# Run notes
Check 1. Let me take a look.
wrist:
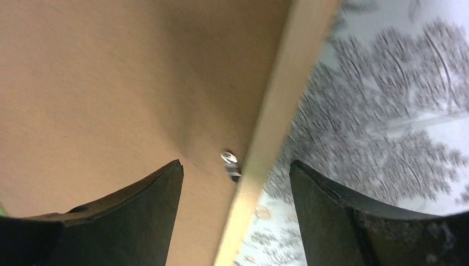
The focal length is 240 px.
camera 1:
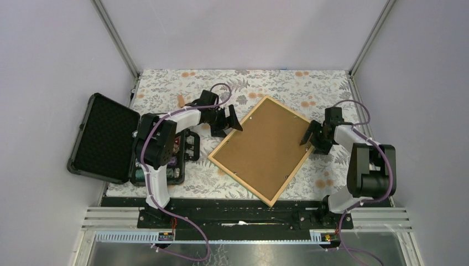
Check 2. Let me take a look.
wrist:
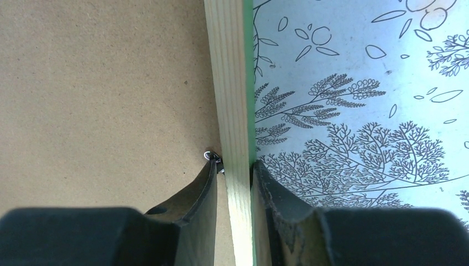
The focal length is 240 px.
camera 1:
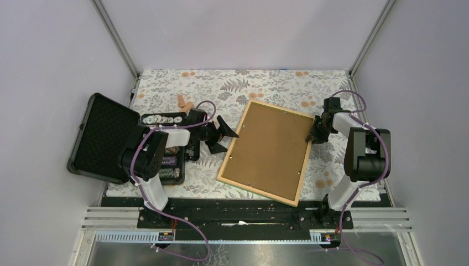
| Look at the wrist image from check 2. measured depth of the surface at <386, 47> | 101 mm |
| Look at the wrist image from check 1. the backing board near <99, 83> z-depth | 153 mm |
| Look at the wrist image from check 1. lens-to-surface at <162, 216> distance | 111 mm |
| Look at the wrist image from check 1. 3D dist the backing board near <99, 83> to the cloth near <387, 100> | 166 mm |
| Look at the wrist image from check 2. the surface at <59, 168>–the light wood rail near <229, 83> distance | 172 mm |
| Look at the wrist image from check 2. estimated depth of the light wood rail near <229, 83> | 117 mm |
